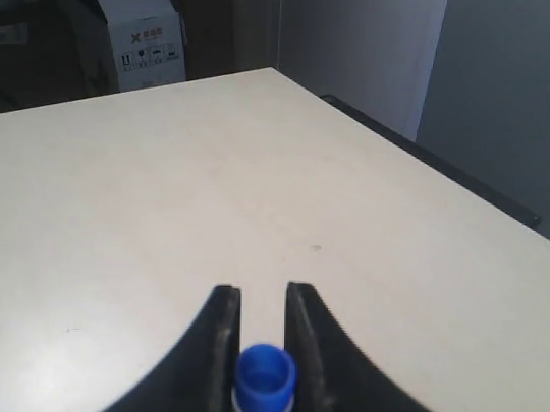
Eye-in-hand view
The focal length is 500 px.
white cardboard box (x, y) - [141, 38]
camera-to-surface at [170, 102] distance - 0.67 m.
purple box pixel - Not in view.
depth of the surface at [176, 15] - 1.34 m.
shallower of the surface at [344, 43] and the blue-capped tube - The blue-capped tube.
